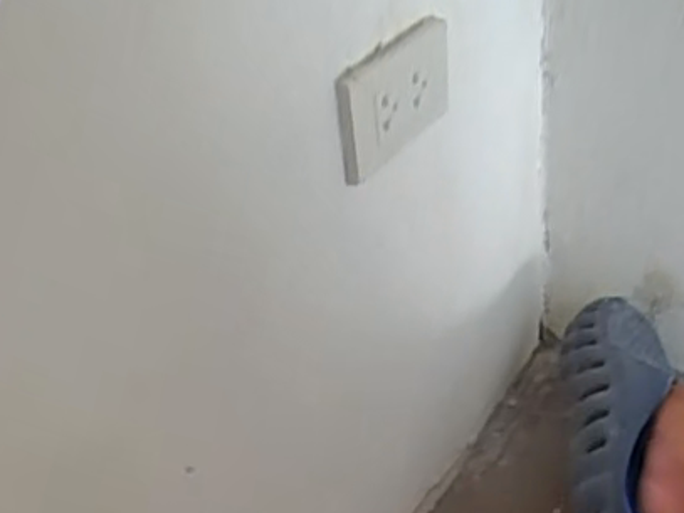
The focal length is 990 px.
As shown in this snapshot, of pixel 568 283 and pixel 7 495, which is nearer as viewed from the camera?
pixel 7 495

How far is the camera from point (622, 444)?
74.0cm

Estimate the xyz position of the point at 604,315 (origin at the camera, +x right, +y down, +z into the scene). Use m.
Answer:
(0.235, 0.053, 0.882)

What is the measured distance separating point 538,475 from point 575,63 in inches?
15.05

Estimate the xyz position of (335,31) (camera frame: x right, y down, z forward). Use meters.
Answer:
(-0.005, -0.160, 0.704)

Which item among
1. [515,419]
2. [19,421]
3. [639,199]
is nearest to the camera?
[19,421]

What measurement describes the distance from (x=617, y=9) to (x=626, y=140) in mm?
147

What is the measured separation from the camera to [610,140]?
1.003 meters

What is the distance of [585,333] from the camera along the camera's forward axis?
86.3 cm

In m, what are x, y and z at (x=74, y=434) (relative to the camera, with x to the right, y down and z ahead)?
(-0.161, 0.107, 0.605)

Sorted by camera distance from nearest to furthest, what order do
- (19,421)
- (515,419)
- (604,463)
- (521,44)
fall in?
(19,421)
(604,463)
(521,44)
(515,419)

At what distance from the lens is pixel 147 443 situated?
631 millimetres

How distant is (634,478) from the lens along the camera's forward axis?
0.723 meters

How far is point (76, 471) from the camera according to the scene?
60.8 centimetres

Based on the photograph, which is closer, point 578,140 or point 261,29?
point 261,29

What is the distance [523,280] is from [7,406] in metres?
0.556

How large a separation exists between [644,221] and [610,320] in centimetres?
20.2

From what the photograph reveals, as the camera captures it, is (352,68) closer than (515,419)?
Yes

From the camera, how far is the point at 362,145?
0.630 metres

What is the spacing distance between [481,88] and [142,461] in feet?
1.372

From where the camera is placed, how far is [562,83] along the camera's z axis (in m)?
0.929

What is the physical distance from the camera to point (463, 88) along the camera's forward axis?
0.818 m

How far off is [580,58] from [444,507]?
432 millimetres
